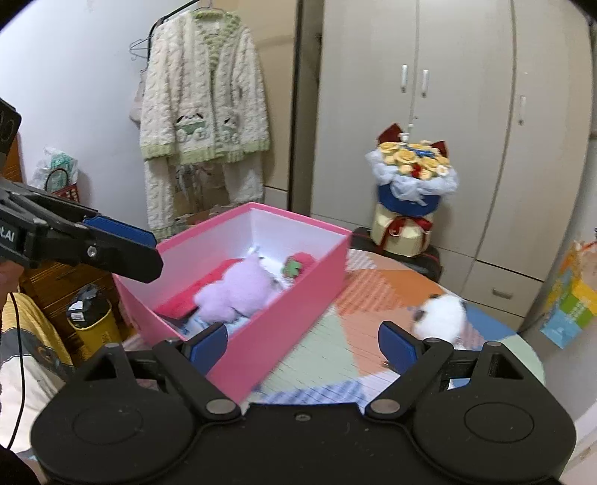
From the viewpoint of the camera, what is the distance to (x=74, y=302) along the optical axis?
2.826 feet

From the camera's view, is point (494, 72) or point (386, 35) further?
point (386, 35)

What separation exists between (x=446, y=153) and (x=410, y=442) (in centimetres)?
86.5

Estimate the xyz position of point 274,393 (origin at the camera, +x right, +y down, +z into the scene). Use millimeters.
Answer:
(-31, 154, 302)

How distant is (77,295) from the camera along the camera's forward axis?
0.890 m

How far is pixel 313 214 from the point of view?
1163mm

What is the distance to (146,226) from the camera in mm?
1526

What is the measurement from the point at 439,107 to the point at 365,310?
765mm

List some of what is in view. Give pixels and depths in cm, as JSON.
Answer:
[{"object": "cardigan", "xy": [203, 93], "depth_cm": 84.6}, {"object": "purple plush", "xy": [239, 290], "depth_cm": 33.7}]

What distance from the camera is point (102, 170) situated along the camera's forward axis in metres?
1.146

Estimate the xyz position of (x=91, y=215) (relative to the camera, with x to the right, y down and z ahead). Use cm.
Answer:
(-15.1, -3.4, 15.7)

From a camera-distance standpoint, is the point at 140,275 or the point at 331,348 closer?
the point at 140,275

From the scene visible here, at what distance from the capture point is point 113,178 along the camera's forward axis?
1223mm

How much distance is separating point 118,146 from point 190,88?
69.2 centimetres

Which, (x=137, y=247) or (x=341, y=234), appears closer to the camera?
(x=137, y=247)

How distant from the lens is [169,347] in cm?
8.4

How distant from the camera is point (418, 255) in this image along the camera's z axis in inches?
33.99

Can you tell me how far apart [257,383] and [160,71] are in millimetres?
993
